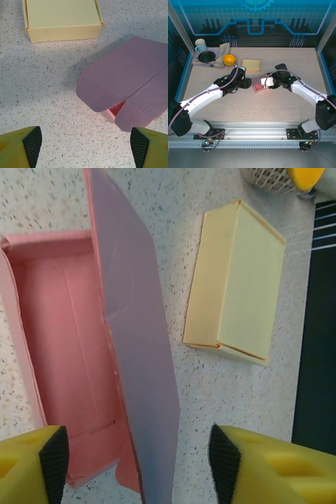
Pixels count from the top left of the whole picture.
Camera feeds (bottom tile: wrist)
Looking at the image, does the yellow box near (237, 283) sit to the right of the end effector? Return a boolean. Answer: True
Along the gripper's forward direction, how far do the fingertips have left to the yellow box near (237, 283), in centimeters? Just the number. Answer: 20
